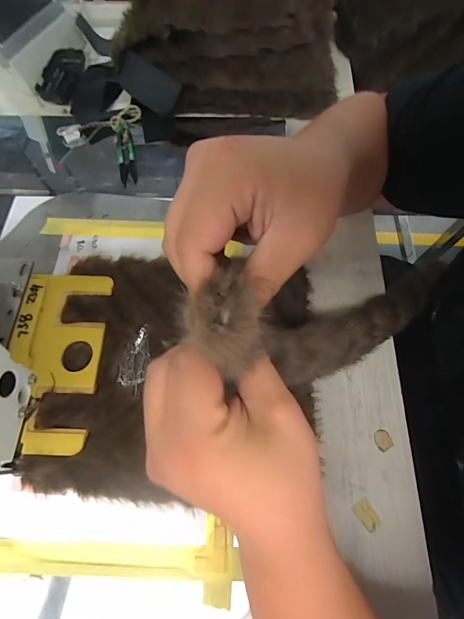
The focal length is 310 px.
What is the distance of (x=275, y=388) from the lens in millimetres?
167

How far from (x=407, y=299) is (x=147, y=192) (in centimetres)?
34.1

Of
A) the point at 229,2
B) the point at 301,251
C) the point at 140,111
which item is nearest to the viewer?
the point at 301,251

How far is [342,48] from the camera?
51.8cm

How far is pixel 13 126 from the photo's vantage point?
46.9cm

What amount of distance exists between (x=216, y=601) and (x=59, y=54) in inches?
29.32

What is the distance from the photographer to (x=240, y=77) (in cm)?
44.3

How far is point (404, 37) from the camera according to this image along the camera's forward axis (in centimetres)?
47.7

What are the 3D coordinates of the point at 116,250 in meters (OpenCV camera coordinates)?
(-0.138, -0.071, 0.378)

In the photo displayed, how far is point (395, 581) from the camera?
0.28m

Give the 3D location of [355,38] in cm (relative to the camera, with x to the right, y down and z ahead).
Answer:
(19.8, -43.2, 50.2)

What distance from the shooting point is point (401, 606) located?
0.27m

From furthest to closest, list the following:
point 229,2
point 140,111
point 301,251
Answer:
1. point 140,111
2. point 229,2
3. point 301,251

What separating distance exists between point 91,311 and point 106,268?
0.05 m

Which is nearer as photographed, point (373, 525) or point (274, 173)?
point (274, 173)

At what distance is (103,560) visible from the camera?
266 mm

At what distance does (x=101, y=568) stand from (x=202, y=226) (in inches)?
11.71

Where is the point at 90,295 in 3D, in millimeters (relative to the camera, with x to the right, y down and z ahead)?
(-157, -16, 347)

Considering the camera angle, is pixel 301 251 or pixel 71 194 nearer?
pixel 301 251

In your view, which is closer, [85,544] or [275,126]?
[85,544]

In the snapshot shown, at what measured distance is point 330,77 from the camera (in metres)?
0.46

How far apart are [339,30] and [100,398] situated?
639 mm

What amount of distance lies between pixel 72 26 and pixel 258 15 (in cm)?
33.8
